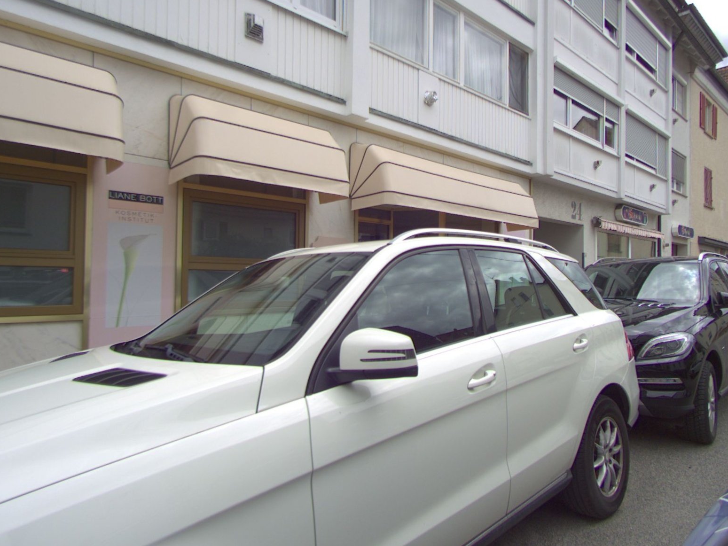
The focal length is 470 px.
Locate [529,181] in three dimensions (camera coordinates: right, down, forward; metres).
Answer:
(3.44, -1.84, 9.68)

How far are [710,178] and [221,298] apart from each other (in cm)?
2285

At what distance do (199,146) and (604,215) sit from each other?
1078 cm

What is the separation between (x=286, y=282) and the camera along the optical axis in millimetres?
2395

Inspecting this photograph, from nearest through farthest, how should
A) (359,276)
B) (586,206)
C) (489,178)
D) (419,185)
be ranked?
(359,276)
(419,185)
(489,178)
(586,206)

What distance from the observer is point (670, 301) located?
15.8 feet

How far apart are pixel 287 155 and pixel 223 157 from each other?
75 cm

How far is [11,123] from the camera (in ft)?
11.1

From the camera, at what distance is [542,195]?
10196mm

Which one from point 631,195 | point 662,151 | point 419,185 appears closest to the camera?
point 419,185

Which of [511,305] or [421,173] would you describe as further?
[421,173]

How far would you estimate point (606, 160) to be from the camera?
38.0ft

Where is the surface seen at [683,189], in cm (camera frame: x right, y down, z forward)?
(1167, -295, 1712)

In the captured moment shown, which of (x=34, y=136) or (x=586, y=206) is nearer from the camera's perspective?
(x=34, y=136)

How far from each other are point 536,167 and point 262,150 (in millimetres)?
6539

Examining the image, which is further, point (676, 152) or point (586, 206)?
point (676, 152)

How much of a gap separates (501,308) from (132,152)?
12.7 feet

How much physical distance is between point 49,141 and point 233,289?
1967mm

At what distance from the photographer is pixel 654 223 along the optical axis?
14883mm

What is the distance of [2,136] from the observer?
10.9ft

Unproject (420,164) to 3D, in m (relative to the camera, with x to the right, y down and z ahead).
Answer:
(0.80, -1.47, 6.57)

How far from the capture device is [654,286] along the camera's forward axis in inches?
272

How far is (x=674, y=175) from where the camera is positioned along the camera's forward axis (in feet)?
48.4
